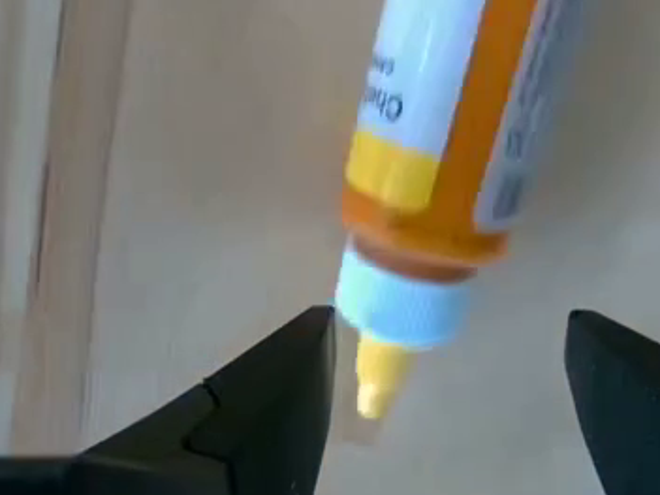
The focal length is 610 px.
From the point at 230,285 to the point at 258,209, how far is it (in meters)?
0.020

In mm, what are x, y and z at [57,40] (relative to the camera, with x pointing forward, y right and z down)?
(124, -52, -40)

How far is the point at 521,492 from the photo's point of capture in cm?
18.4

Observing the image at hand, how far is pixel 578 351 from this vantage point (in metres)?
0.098

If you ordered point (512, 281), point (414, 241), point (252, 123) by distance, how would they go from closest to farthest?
point (414, 241) < point (252, 123) < point (512, 281)

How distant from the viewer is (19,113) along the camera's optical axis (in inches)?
5.08

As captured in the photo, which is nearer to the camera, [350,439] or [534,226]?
[534,226]

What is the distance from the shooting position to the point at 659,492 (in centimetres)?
7.3

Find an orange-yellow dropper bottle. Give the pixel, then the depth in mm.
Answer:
(457, 98), 99 mm

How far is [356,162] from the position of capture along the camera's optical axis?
0.369 feet

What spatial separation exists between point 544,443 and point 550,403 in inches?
0.57

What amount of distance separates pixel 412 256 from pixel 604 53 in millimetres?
70

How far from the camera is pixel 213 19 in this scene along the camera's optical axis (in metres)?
0.124

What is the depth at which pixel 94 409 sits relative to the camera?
6.21 inches

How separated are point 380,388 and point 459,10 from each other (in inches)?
2.98

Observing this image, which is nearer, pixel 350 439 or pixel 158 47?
pixel 158 47

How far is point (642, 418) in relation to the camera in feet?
0.252

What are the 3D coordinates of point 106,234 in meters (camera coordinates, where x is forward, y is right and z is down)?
(0.140, -0.048, -0.003)
